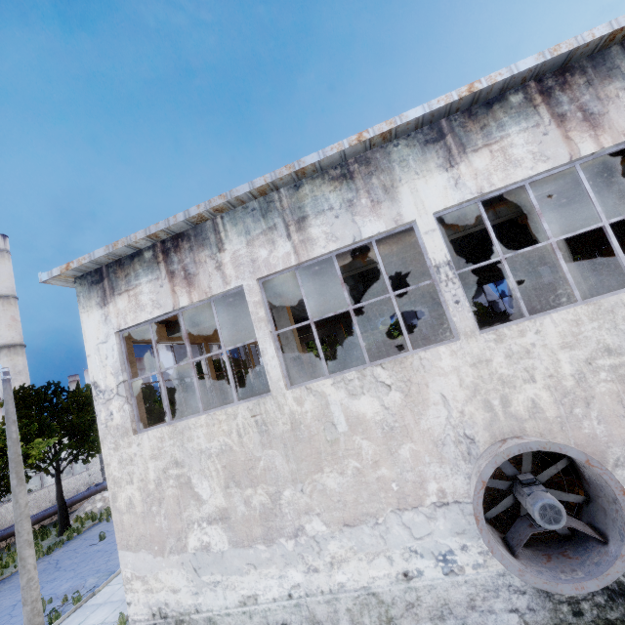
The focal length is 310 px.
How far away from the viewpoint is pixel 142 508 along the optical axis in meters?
7.36

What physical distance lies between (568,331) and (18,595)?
22730mm

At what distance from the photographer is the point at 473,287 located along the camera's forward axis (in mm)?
23094

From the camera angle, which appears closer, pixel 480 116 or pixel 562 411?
pixel 562 411

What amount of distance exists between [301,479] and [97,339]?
20.7ft

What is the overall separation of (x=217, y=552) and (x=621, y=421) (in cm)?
823

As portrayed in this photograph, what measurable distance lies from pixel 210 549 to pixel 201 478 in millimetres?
1488

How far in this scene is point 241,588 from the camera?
6.61 metres

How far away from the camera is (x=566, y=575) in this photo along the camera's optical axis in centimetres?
489

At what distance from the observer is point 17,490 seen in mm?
10867

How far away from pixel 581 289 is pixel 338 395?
23.3 feet

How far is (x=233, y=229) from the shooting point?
24.8ft

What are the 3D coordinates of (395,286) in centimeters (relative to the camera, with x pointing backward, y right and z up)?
(-2417, 646, 200)

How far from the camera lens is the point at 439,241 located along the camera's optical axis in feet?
21.0

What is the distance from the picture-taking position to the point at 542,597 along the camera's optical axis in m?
5.36

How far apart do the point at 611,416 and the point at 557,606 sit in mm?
3356

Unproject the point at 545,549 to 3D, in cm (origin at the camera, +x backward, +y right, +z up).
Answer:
(-553, 412, -419)

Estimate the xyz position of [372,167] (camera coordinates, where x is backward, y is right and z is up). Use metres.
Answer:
(-6.89, 1.33, 3.20)

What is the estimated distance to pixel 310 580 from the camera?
6293mm

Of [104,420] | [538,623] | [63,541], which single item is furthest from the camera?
[63,541]

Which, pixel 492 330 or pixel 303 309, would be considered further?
pixel 303 309

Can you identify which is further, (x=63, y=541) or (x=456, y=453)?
(x=63, y=541)

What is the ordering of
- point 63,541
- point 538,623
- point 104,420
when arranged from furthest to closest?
point 63,541 > point 104,420 > point 538,623
